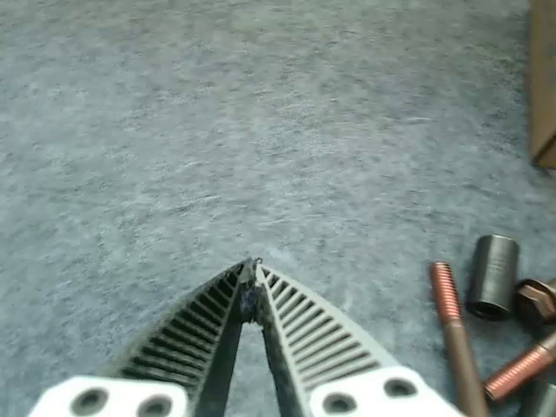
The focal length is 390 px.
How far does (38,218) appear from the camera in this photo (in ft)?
0.676

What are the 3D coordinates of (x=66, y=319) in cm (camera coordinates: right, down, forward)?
(-9.6, 5.0, 17.8)

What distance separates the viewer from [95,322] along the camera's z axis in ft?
0.578

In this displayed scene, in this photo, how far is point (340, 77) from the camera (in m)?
0.252

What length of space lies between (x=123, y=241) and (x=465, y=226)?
0.170m

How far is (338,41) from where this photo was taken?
0.888ft

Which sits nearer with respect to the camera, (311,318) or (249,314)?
(311,318)

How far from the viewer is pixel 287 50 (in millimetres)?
268

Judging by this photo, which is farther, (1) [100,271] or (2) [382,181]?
(2) [382,181]

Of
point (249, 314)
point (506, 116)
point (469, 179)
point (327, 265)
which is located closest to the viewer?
point (249, 314)

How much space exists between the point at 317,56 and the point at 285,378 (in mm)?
225

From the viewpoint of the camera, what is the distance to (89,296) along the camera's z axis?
0.183 meters

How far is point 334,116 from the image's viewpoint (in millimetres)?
234

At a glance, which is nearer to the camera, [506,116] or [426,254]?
[426,254]

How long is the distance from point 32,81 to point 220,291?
23.7 centimetres

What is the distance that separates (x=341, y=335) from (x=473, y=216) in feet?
0.446

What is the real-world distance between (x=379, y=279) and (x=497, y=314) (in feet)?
0.163

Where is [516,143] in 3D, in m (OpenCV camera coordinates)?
(0.133, -0.036, 0.220)

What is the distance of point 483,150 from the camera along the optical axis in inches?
8.57

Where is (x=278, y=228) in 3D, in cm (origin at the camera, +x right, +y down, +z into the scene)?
(0.0, 1.1, 19.7)

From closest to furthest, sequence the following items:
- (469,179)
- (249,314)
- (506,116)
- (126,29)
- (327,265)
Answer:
(249,314)
(327,265)
(469,179)
(506,116)
(126,29)

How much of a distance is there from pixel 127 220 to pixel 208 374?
0.138 meters

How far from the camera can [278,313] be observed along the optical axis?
10.3cm
